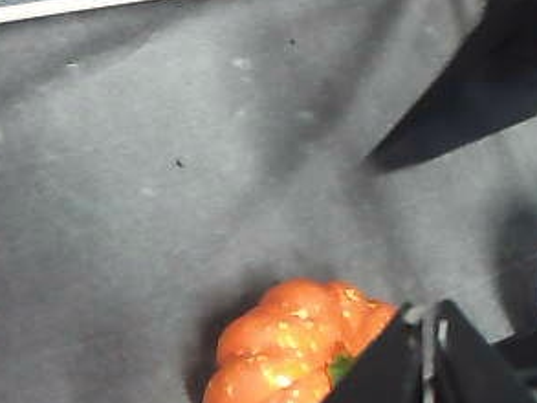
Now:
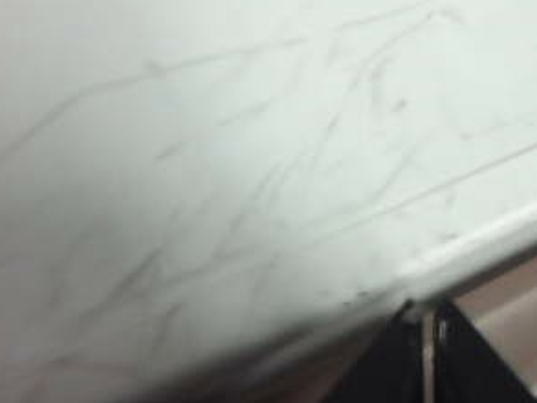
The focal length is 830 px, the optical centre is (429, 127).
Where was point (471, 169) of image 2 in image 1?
out of view
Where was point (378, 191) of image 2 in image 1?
out of view
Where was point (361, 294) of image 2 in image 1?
out of view
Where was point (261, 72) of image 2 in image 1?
out of view
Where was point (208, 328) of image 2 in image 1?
out of view
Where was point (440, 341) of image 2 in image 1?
on the gripper
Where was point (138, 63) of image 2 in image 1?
out of view
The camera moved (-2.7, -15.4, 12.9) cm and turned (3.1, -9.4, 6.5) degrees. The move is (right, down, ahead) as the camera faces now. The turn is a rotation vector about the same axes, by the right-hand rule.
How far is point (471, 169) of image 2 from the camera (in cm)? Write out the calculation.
Match in image 1: out of view, so can't triangulate
Depth ≈ 16.2 cm
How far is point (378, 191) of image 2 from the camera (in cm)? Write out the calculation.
Match in image 1: out of view, so can't triangulate
Depth ≈ 15.4 cm
